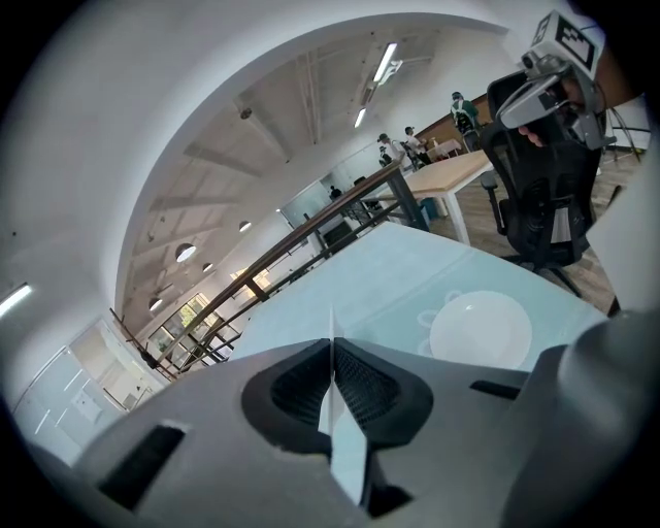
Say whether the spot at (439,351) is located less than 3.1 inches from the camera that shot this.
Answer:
No.
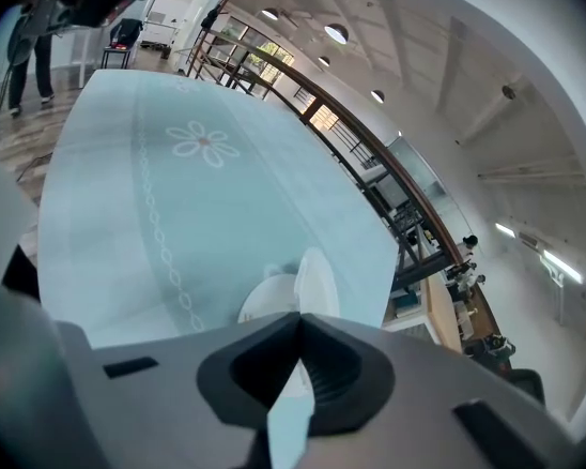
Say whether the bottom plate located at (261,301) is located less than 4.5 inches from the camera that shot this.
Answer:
No.
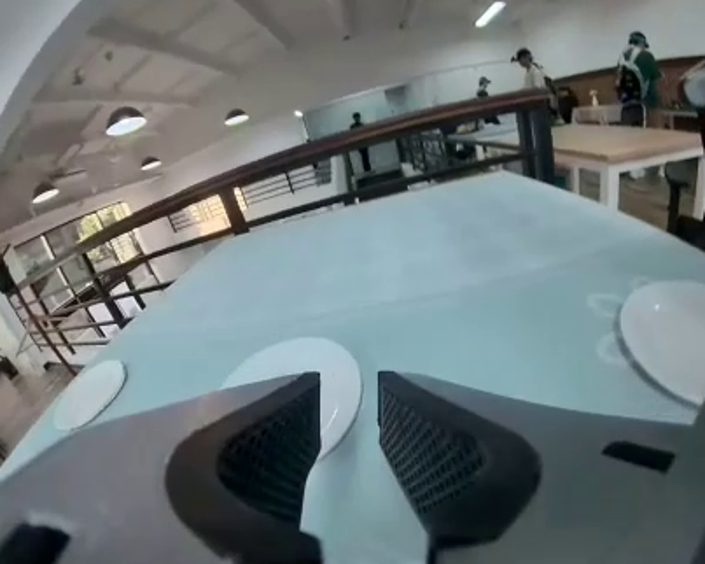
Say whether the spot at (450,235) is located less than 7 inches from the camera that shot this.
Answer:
No.
